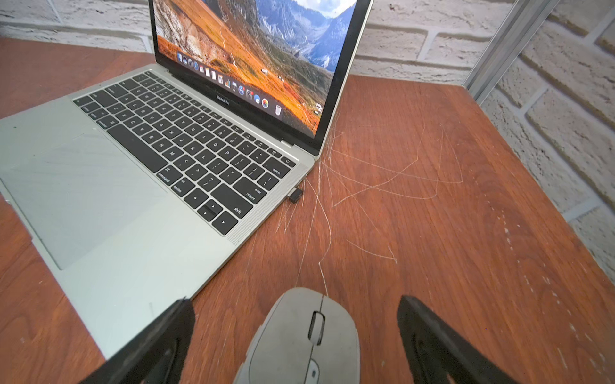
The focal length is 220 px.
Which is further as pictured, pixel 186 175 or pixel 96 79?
pixel 96 79

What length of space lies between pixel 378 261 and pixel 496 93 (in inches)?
13.01

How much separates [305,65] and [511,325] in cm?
25.8

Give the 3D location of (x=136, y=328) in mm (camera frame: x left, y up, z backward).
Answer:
(103, -84, -139)

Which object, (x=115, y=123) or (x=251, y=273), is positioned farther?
(x=115, y=123)

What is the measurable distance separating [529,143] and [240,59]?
1.191 feet

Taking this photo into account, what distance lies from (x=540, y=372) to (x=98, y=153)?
1.298 feet

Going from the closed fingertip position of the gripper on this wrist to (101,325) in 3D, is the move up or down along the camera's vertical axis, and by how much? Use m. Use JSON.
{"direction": "down", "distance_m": 0.032}

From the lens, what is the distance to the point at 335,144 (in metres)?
0.255

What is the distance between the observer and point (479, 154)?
272 mm

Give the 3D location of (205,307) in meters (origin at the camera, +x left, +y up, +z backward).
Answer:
(0.064, -0.078, -0.151)

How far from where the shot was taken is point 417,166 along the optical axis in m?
0.248

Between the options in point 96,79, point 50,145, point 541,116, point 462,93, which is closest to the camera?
point 50,145

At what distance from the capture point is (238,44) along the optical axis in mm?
235

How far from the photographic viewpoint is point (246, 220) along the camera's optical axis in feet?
0.611

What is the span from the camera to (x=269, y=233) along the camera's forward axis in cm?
18.5

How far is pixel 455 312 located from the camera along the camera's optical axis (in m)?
0.161

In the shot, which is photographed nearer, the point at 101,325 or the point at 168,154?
the point at 101,325

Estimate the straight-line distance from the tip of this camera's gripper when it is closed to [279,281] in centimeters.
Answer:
7.2

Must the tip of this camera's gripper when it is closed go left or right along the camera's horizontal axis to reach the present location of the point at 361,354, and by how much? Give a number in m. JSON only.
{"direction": "right", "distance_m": 0.041}

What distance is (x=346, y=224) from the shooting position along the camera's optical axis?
0.196 metres

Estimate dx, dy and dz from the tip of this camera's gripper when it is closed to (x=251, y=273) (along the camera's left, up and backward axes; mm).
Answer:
(36, -10, -71)

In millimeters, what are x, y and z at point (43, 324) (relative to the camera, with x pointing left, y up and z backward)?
(164, -82, -139)

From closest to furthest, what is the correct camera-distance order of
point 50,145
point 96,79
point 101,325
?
1. point 101,325
2. point 50,145
3. point 96,79

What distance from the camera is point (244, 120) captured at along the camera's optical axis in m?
0.268

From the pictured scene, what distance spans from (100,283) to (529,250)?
354 millimetres

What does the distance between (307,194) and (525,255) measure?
20.2cm
